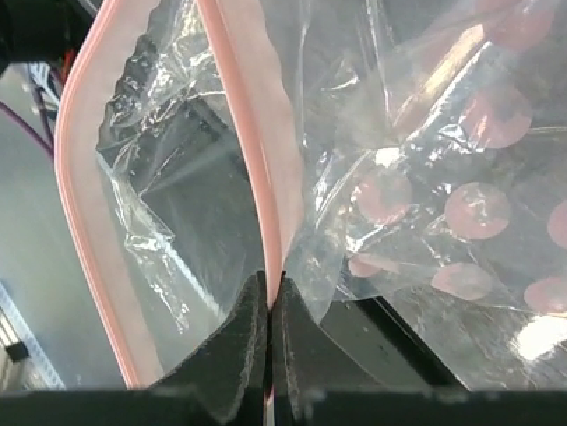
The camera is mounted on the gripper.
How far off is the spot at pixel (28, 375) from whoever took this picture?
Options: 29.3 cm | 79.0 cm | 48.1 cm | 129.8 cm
79.0 cm
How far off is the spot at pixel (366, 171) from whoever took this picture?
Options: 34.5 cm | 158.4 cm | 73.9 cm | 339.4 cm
34.5 cm
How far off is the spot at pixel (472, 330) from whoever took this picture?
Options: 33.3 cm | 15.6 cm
33.3 cm
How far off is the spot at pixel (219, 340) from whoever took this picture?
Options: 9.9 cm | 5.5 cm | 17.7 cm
9.9 cm
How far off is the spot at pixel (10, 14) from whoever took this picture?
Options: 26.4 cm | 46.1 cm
46.1 cm
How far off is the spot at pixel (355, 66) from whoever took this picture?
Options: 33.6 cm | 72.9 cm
33.6 cm
